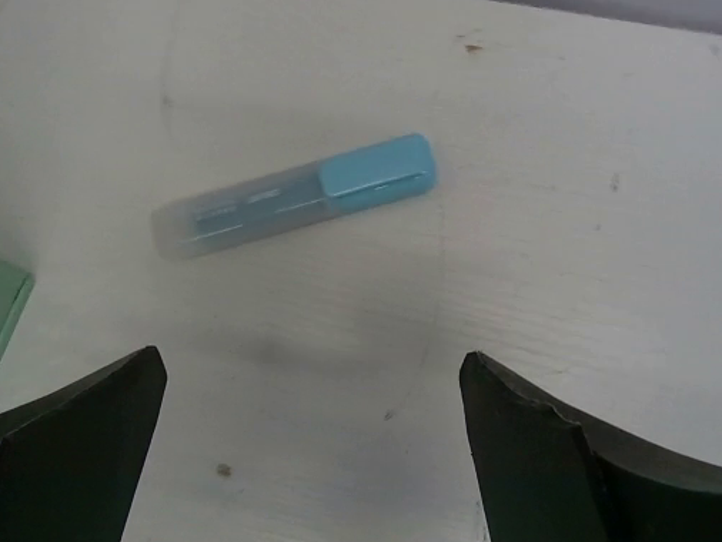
The range from the camera to the point at (400, 415) is 22.8cm.
From the lens, the point at (171, 39) is about 24.9cm away.
The range offset of the point at (330, 62) beyond the point at (502, 388) is 12.8cm.
Along the camera's viewing axis, the blue-capped highlighter seen at (298, 196) is 23.0cm out.
The range from the camera to the point at (545, 19) is 24.2cm.
Relative to the camera, the point at (390, 502) sits at a depth of 22.5cm.
The point at (200, 314) lies at roughly 23.7cm from the camera.
